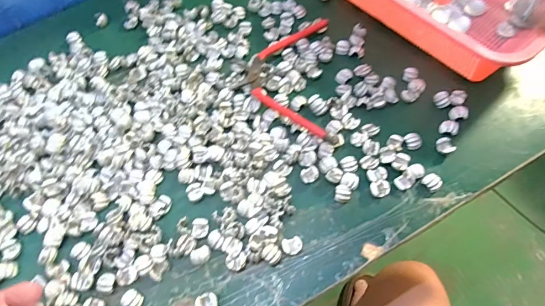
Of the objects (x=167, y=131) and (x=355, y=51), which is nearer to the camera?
(x=167, y=131)

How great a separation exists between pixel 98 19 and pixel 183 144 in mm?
222

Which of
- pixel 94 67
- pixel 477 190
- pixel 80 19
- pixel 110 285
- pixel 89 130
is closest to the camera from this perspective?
pixel 110 285

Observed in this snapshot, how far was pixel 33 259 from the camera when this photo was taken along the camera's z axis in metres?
0.33

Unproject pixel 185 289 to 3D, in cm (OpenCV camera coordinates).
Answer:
(-7.5, 11.8, 31.6)

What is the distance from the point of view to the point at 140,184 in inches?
13.93

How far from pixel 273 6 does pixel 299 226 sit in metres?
0.29

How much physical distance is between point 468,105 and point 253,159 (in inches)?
9.40

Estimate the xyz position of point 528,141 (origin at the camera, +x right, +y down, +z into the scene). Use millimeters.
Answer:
(257, -11, 369)

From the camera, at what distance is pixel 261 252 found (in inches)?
12.43

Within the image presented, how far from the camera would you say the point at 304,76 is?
41.5 cm

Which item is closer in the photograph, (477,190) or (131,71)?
(477,190)

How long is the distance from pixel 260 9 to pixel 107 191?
0.942 ft

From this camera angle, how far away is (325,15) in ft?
1.53

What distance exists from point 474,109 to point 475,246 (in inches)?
29.43

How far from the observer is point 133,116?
0.39 metres

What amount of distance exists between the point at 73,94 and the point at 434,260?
3.043ft

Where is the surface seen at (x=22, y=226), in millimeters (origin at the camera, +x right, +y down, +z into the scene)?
(-232, 68, 341)

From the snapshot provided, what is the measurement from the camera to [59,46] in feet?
1.49

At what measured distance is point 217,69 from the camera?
423 mm

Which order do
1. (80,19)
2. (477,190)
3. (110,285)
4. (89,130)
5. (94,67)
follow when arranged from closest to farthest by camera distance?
1. (110,285)
2. (477,190)
3. (89,130)
4. (94,67)
5. (80,19)

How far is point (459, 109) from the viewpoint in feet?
1.25

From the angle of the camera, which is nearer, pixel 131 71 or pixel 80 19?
pixel 131 71
